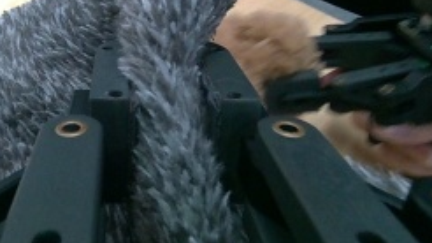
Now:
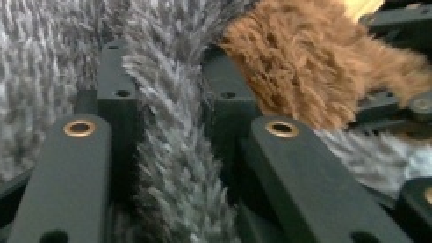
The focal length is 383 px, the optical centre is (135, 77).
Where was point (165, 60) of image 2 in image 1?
moved
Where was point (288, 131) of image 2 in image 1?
on the gripper
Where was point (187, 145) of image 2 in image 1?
moved
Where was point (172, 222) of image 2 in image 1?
moved
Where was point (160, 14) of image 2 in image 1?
moved
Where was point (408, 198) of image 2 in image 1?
on the gripper
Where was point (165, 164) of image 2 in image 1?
moved
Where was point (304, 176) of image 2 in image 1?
on the gripper
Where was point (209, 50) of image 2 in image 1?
on the gripper
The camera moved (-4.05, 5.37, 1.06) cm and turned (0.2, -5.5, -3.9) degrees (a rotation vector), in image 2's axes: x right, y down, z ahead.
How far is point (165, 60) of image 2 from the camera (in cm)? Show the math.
Match in image 1: it moved, so can't triangulate
Depth by eye ≈ 8.7 cm
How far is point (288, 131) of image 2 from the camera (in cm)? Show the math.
Match in image 1: it moves with the camera, so can't triangulate
Depth by eye ≈ 7.5 cm
